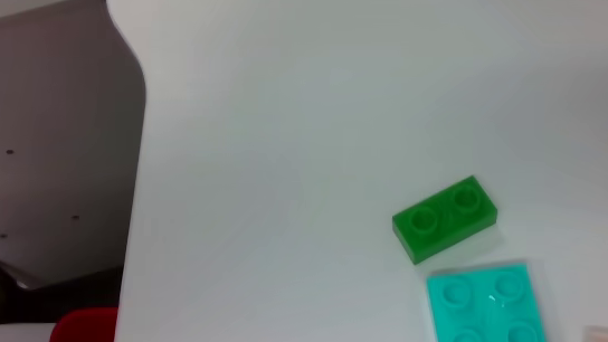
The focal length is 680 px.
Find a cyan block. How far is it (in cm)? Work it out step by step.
Location: (484, 310)
Edges: (435, 330), (539, 314)
Span in the image = sqrt((539 - 435)**2 + (330 - 314)**2) = 105 px
True span ~ 3.1 cm
Distance = focal length * true span / span in the image = 680 * 3.1 / 105 = 20.1 cm
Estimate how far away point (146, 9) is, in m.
0.289
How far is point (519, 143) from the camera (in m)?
0.238
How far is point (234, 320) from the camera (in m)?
0.221
